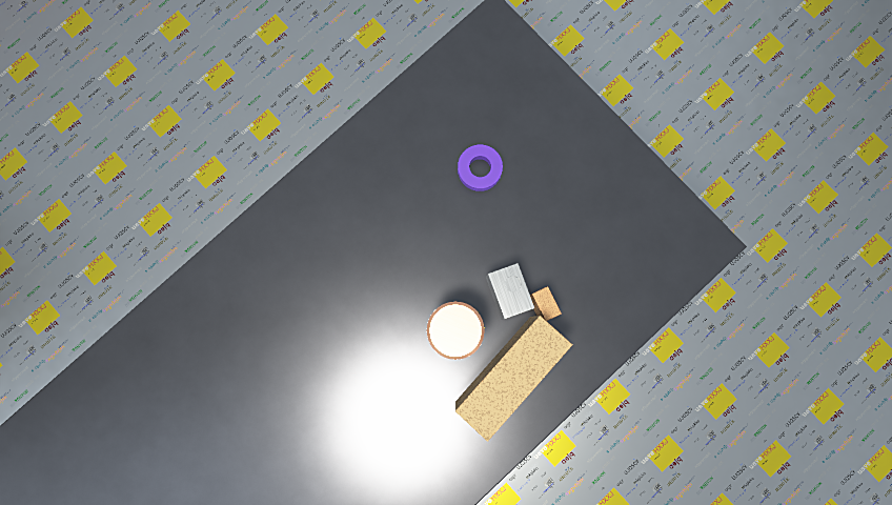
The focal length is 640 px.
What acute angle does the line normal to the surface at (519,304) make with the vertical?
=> 0 deg
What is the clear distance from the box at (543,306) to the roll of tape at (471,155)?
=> 166 millimetres
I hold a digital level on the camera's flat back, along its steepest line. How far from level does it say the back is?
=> 7 deg
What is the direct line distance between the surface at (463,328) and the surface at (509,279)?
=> 106 millimetres
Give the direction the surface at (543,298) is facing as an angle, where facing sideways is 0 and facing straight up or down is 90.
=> 89 deg
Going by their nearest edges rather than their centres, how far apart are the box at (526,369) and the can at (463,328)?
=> 31 millimetres
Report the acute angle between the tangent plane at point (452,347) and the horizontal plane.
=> 0 deg
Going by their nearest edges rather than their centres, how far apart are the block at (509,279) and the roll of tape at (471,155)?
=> 121 millimetres
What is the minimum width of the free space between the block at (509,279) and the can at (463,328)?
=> 31 millimetres
